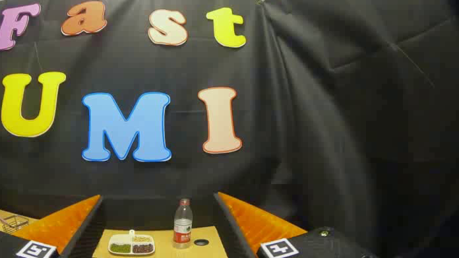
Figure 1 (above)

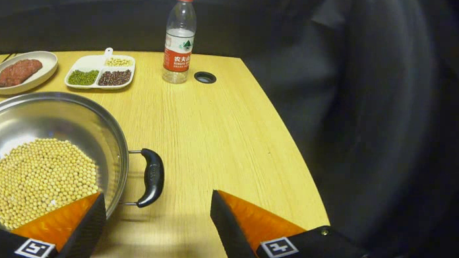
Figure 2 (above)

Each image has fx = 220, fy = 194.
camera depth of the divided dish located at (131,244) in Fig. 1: 58.2 cm
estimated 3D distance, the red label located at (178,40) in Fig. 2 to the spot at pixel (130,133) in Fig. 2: 23.3 cm
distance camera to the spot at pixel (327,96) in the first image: 78.8 cm
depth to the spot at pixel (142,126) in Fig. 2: 33.1 cm
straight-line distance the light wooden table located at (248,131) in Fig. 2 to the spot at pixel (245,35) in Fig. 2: 36.4 cm
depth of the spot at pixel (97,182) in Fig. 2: 20.7 cm
